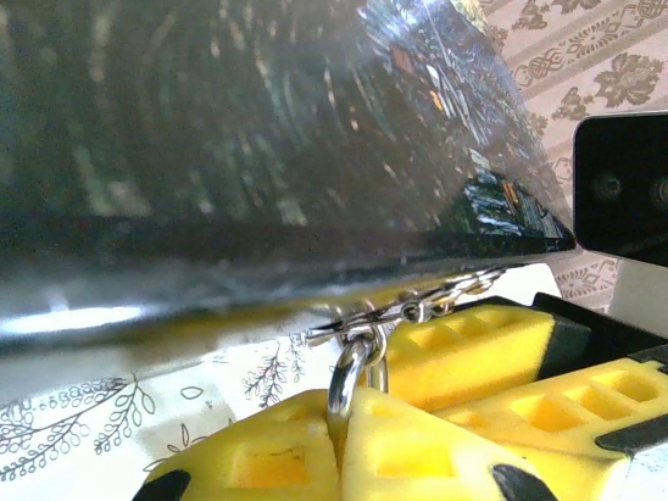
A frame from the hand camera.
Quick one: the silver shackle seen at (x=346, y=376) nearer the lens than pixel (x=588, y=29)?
Yep
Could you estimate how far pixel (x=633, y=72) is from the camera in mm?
565 millimetres
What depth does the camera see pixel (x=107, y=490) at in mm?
96 millimetres
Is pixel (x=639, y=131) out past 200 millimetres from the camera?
Nope
